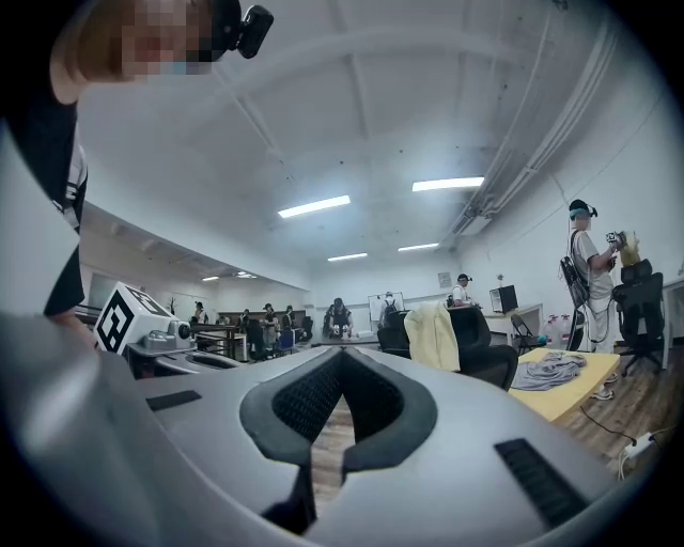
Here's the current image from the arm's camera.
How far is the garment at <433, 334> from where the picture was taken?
It's roughly 0.438 m from the lens.
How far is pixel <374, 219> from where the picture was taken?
It's roughly 4.204 m from the lens.
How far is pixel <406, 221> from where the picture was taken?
It's roughly 4.302 m from the lens.
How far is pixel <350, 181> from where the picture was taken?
It's roughly 2.998 m from the lens.
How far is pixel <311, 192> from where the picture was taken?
It's roughly 3.228 m from the lens.
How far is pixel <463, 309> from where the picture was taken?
It's roughly 0.475 m from the lens.
